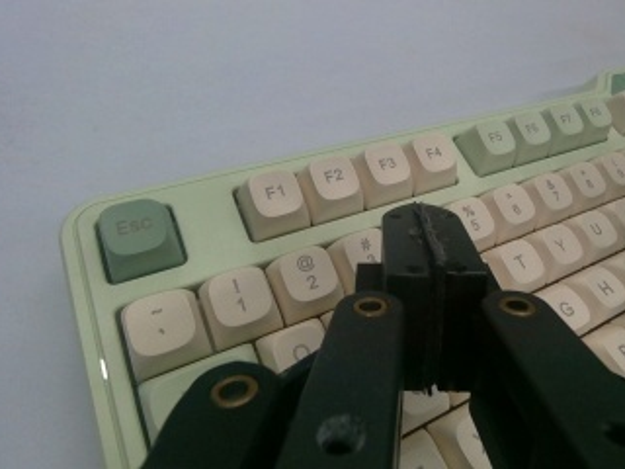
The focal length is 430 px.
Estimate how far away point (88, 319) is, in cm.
10.4
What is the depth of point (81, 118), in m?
0.17
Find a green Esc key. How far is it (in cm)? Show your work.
Position in the image: (139, 235)
Endpoints: (128, 201), (148, 272)
Apparent size = sqrt((148 - 128)^2 + (272 - 201)^2) = 74 px
Real size ≈ 1.9 cm
Depth = focal length * real size / apparent size = 430 * 1.9 / 74 = 11.0 cm
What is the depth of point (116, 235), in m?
0.11
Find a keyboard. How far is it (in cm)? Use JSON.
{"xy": [581, 178], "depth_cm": 15.9}
